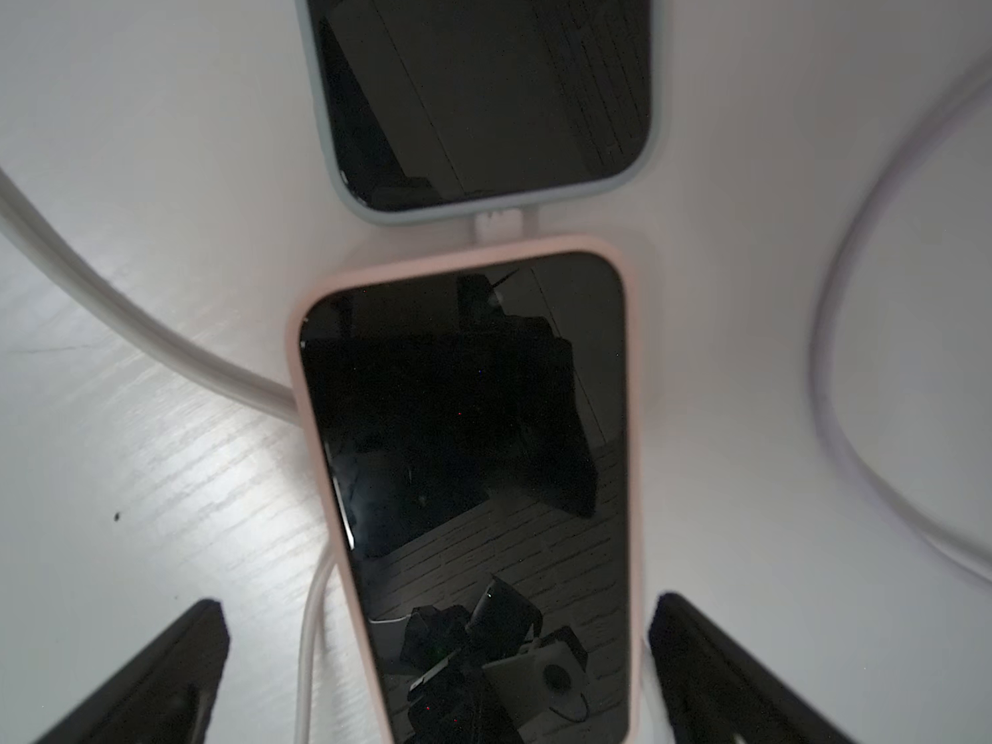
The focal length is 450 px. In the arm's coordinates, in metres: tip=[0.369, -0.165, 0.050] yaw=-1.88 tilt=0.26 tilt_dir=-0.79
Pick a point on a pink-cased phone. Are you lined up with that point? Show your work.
Pink-cased phone: at (464, 444)
Going straight down, the gripper lands at: (434, 538)
Offset right in the picture: about 0.008 m
Offset up in the picture: about 0.026 m
Picture right, in the arm's axes = (cos(yaw), sin(yaw)) = (cos(-1.88), sin(-1.88)) = (-0.304, -0.953)
Picture up, in the arm's axes = (-sin(yaw), cos(yaw)) = (0.953, -0.304)
Move = offset right * picture right + offset up * picture up = 0.008 * (-0.304, -0.953) + 0.026 * (0.953, -0.304) = (0.022, -0.016) m
Goal = tip + move = (0.369, -0.165) + (0.022, -0.016) = (0.391, -0.181) m
Length of the move = sqrt(0.022^2 + (-0.016)^2) = 0.027 m
Lined up (within 0.02 m)? 0.027 >= 0.02, so no
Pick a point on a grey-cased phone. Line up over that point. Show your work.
Grey-cased phone: at (485, 78)
Going straight down, the gripper lands at: (434, 538)
Offset right in the picture: about 0.013 m
Offset up in the picture: about 0.104 m
Picture right, in the arm's axes = (cos(yaw), sin(yaw)) = (cos(-1.88), sin(-1.88)) = (-0.304, -0.953)
Picture up, in the arm's axes = (-sin(yaw), cos(yaw)) = (0.953, -0.304)
Move = offset right * picture right + offset up * picture up = 0.013 * (-0.304, -0.953) + 0.104 * (0.953, -0.304) = (0.095, -0.044) m
Goal = tip + move = (0.369, -0.165) + (0.095, -0.044) = (0.464, -0.209) m
Length of the move = sqrt(0.095^2 + (-0.044)^2) = 0.105 m
Lined up to begin with (within 0.02 m)? 0.105 >= 0.02, so no
